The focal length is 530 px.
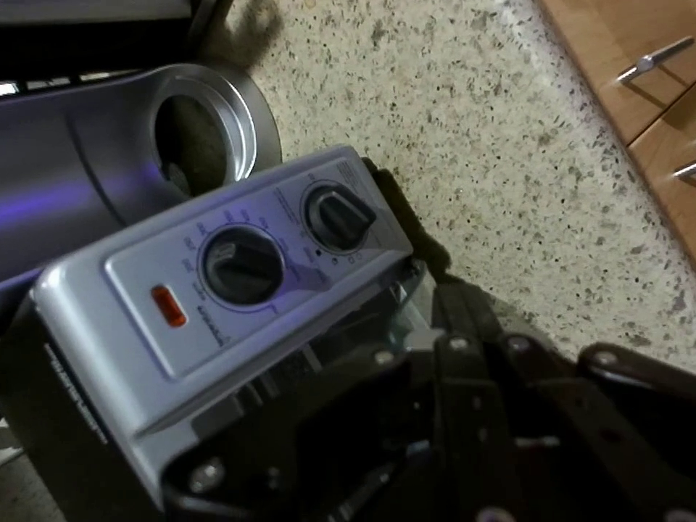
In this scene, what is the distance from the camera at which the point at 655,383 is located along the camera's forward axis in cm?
10.9

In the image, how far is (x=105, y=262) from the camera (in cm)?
22.8

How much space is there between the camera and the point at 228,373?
23.9 cm

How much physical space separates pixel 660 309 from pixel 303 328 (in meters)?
0.188

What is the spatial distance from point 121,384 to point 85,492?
11.6 cm

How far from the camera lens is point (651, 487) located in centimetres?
7.3

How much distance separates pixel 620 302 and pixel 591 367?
197mm

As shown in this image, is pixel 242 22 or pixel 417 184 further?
pixel 242 22

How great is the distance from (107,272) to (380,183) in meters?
0.191

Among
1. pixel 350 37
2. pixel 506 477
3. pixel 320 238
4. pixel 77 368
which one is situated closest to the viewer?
pixel 506 477

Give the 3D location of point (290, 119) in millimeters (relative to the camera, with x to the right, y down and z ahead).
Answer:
(-42, -104, 391)

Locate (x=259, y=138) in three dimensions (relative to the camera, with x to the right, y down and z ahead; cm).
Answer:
(-6.5, -9.0, 39.2)

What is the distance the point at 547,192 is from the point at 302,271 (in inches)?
5.57

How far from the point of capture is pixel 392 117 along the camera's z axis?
33.6cm

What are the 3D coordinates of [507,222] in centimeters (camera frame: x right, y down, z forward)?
(9.5, -2.3, 31.3)

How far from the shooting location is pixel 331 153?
0.307 meters

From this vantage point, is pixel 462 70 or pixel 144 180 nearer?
pixel 462 70

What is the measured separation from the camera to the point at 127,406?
8.67 inches

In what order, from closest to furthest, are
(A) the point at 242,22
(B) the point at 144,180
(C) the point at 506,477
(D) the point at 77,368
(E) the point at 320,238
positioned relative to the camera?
(C) the point at 506,477 < (D) the point at 77,368 < (E) the point at 320,238 < (A) the point at 242,22 < (B) the point at 144,180

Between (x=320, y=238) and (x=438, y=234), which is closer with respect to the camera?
(x=320, y=238)

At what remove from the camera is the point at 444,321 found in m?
0.146

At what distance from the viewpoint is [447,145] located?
0.319 m

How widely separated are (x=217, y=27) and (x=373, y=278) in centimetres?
24.1
